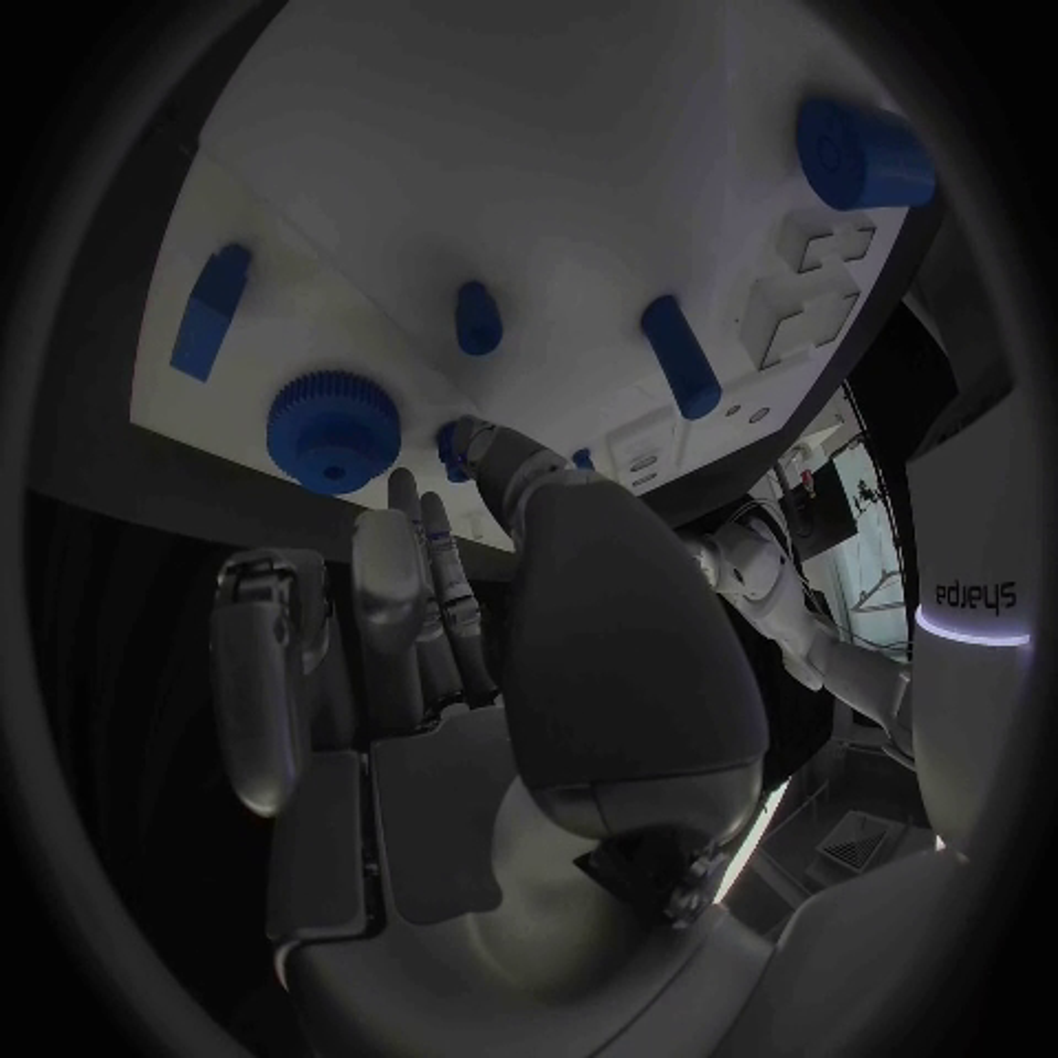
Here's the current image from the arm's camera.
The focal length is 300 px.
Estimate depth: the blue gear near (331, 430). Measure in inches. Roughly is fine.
4 inches
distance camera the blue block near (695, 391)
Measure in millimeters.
88 millimeters
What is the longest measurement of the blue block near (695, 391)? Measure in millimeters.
40 millimeters
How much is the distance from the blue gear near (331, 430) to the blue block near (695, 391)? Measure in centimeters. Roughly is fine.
14 centimeters
